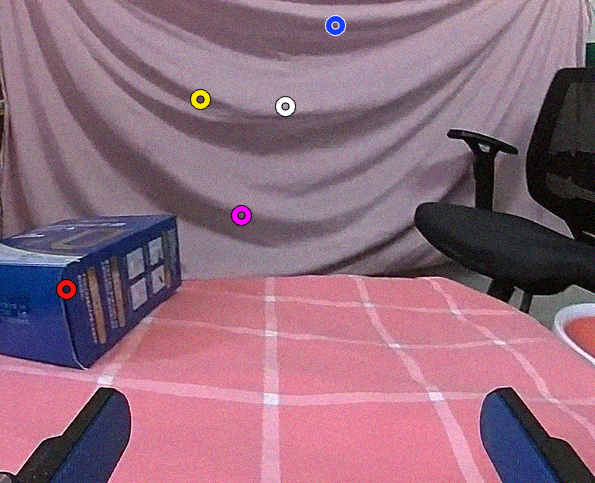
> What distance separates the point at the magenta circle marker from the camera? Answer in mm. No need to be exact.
1177 millimeters
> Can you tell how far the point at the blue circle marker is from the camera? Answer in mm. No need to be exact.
1110 millimeters
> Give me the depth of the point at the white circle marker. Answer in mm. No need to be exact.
1134 millimeters
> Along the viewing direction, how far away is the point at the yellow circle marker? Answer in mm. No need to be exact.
1095 millimeters
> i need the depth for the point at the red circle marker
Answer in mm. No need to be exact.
245 millimeters
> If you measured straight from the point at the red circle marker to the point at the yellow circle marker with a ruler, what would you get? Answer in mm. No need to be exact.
951 millimeters
